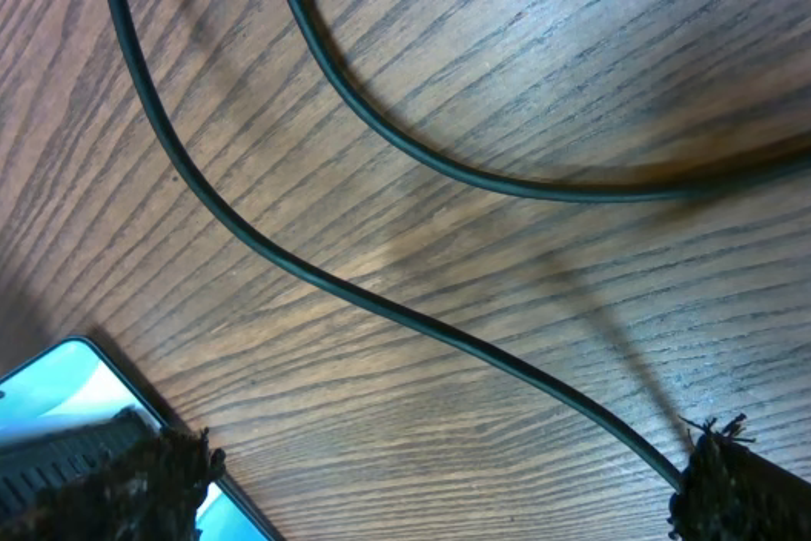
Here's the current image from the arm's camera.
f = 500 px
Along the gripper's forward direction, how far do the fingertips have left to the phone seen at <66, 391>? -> 11.5 cm.
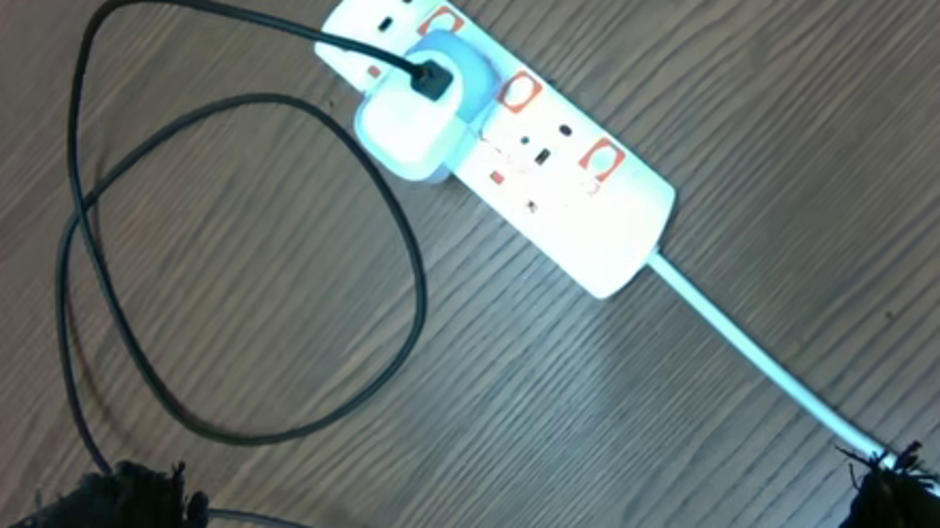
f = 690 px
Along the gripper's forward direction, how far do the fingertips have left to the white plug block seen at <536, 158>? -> 25.8 cm.
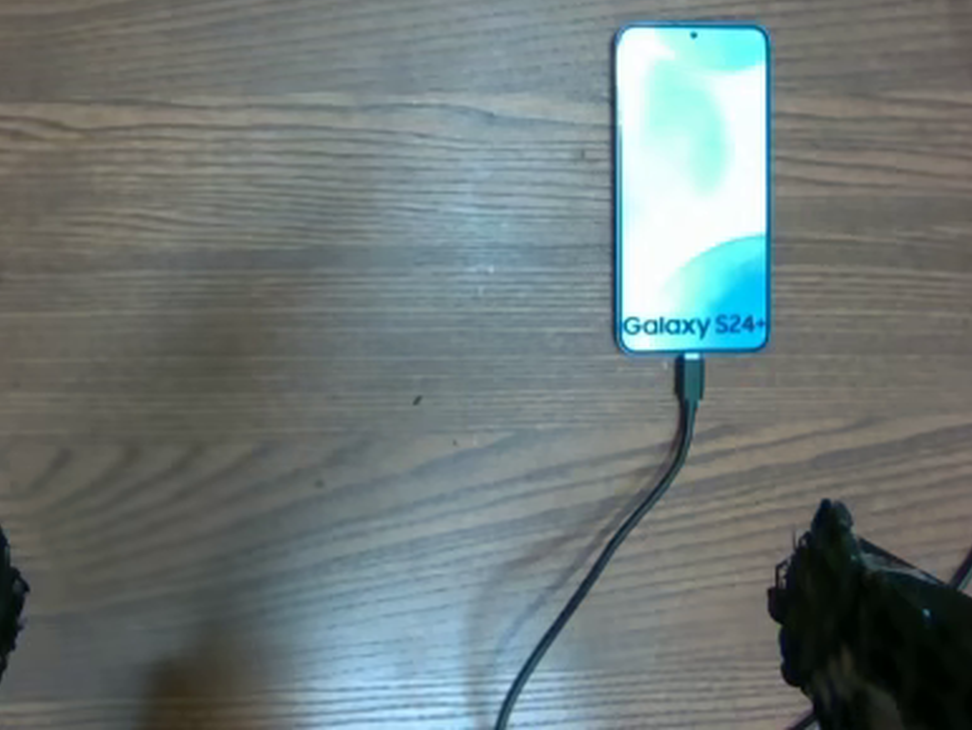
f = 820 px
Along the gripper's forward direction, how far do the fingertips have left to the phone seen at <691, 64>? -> 32.6 cm.
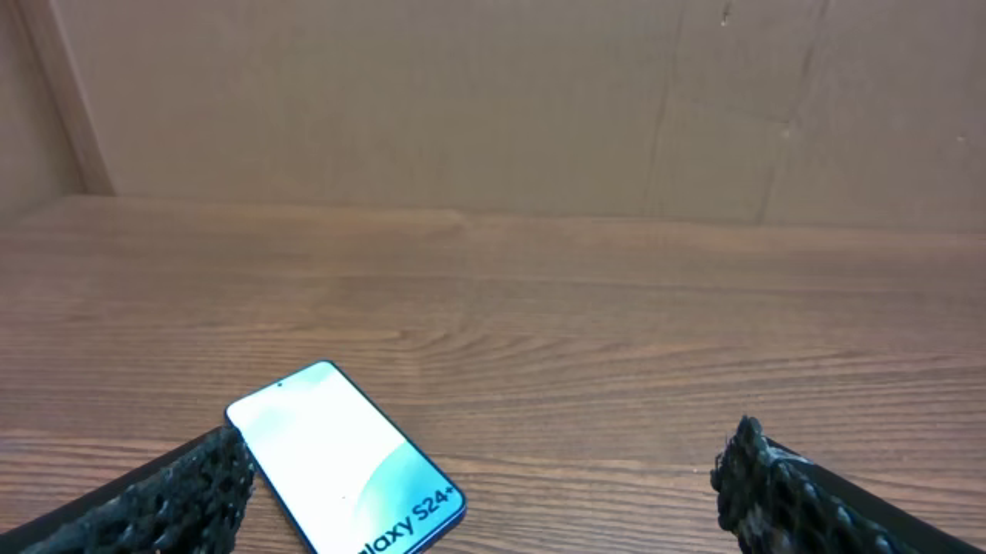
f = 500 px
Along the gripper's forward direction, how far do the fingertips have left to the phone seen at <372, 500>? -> 11.2 cm.
